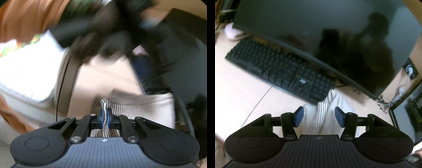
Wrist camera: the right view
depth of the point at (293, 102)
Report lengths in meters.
Depth: 0.279 meters.
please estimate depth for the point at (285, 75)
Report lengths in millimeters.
About 289 millimeters.
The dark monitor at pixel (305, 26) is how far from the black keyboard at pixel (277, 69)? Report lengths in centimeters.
Straight line: 16.1 centimeters.
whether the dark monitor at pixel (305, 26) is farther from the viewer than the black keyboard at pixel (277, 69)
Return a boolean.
false
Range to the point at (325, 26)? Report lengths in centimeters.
Looks like 23.7 centimeters.
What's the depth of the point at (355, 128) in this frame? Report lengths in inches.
I'd say 2.8 inches.
